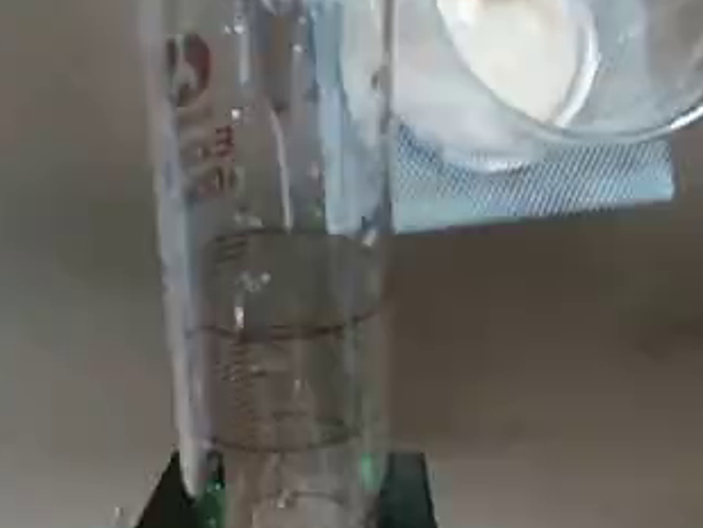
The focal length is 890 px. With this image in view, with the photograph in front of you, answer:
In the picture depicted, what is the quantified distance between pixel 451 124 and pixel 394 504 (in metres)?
0.22

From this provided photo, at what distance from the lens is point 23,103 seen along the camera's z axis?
433 millimetres

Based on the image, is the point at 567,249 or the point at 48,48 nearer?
the point at 48,48

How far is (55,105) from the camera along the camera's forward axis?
435mm

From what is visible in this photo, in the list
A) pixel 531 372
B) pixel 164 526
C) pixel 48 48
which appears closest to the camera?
pixel 164 526

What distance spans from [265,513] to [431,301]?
0.34 metres

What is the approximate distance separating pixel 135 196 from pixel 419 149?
0.568 feet

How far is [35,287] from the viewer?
0.44 m

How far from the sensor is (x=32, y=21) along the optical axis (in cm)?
43.2

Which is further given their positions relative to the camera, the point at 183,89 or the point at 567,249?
the point at 567,249

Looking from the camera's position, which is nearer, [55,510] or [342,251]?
[342,251]

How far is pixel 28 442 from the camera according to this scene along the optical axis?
439 mm

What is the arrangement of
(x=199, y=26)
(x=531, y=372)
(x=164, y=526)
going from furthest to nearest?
1. (x=531, y=372)
2. (x=164, y=526)
3. (x=199, y=26)

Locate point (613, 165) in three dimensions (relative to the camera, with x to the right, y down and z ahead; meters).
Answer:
(0.100, -0.038, 0.336)

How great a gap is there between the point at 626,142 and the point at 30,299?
0.29 m

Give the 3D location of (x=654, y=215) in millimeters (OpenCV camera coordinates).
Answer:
(162, -27, 473)

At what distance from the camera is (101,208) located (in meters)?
0.44

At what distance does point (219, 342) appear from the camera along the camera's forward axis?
0.371 feet

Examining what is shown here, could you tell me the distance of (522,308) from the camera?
1.529 ft

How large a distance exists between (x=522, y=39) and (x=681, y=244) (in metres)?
0.20

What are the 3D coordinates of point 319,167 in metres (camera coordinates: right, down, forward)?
(-0.004, -0.012, 0.105)

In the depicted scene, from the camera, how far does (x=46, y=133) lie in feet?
1.43
